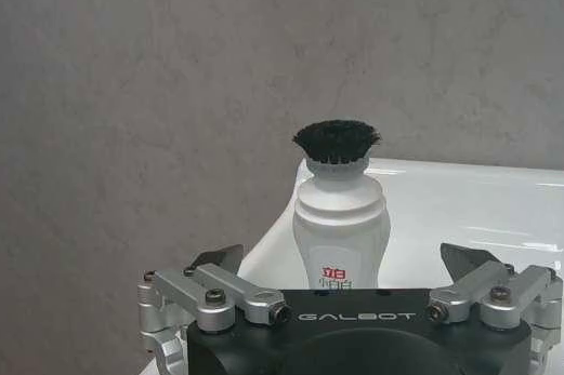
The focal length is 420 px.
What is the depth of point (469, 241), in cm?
31.7
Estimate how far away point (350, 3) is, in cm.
33.7
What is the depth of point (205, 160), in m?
0.430
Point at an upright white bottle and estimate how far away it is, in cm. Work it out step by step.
Pixel: (341, 230)
Edges: (294, 204), (385, 204)
Apparent span = 385 - 294 = 91 px
Actual span ≈ 3.8 cm
Distance from the camera = focal length · actual span / apparent span = 420 · 3.8 / 91 = 17.5 cm
